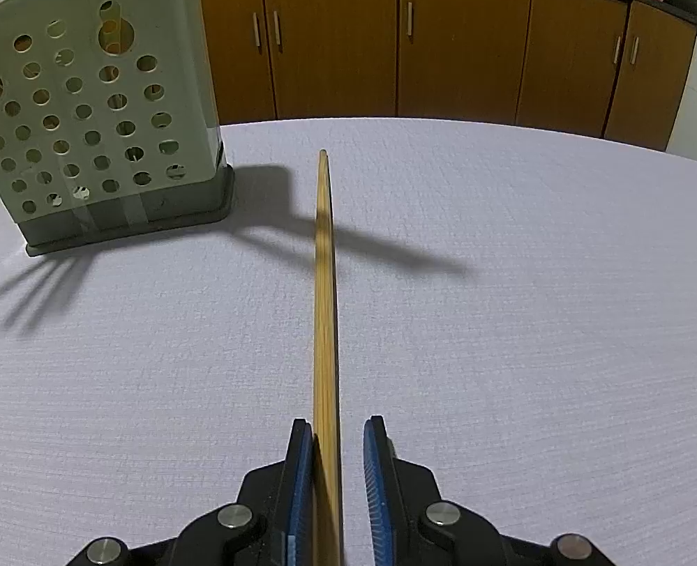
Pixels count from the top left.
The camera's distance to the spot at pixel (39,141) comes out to 16.7 centimetres.
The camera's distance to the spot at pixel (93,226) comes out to 21.1 centimetres.
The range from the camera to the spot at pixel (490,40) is 117.8 centimetres.
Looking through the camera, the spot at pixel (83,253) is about 20.9 centimetres away.
